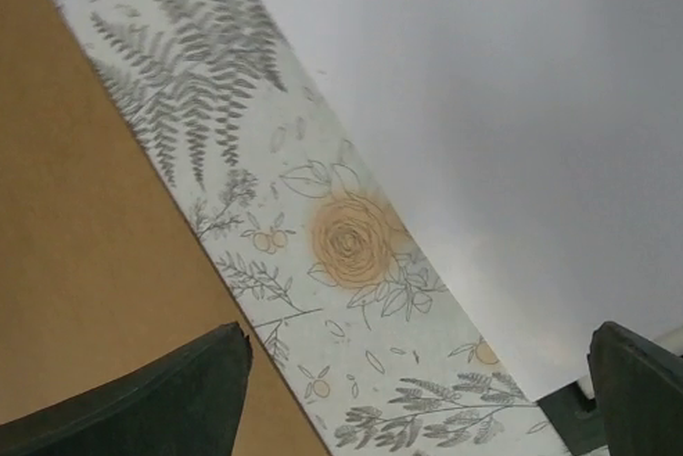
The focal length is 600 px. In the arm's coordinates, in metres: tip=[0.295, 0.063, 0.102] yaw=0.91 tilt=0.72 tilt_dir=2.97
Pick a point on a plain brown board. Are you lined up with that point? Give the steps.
Plain brown board: at (21, 269)
Going straight down, the gripper lands at: (519, 249)
Gap right in the picture ≈ -0.295 m
Gap up in the picture ≈ -0.033 m
Picture right, in the arm's axes = (cos(yaw), sin(yaw)) = (cos(0.91), sin(0.91)) = (0.614, 0.790)
Picture up, in the arm's axes = (-sin(yaw), cos(yaw)) = (-0.790, 0.614)
Move = gap right · picture right + gap up · picture up = -0.295 · (0.614, 0.790) + (-0.033) · (-0.790, 0.614) = (-0.155, -0.253) m
New position = tip + move = (0.295, 0.063) + (-0.155, -0.253) = (0.140, -0.190) m
Distance to move = √((-0.155)² + (-0.253)²) = 0.297 m
Lined up (within 0.02 m)? 0.297 ≥ 0.02, so no
